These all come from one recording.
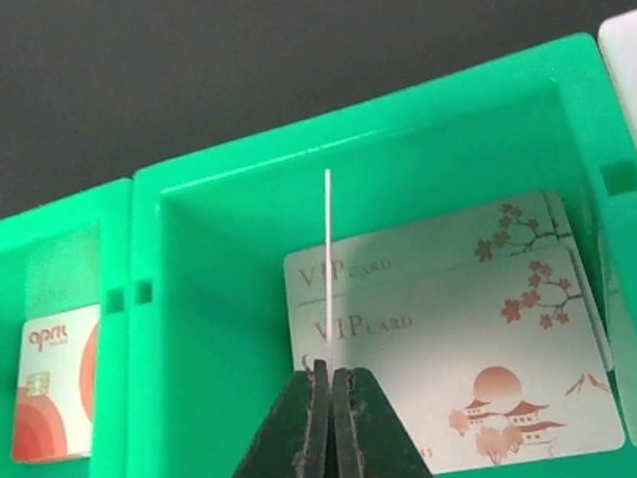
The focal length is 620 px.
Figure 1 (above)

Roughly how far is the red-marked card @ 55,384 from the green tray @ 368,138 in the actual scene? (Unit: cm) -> ~16.8 centimeters
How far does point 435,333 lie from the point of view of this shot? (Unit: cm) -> 18.0 centimeters or so.
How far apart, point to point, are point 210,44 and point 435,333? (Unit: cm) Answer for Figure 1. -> It comes to 17.8 centimeters.
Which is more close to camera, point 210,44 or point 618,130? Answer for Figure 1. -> Point 618,130 is closer to the camera.
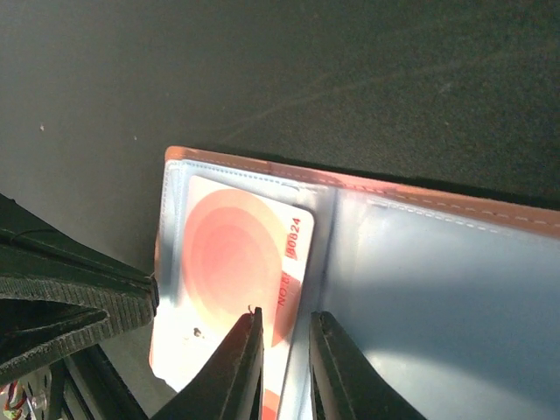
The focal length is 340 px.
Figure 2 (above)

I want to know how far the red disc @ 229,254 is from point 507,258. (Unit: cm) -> That's roughly 7.7 centimeters.
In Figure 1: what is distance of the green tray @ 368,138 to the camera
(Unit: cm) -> Looks like 14.4 centimeters.
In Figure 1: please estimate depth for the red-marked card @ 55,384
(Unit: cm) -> Depth: 24.0 centimeters.
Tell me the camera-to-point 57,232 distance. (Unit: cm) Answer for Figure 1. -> Roughly 17.5 centimeters.
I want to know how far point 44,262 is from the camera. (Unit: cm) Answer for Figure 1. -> It's roughly 19.4 centimeters from the lens.
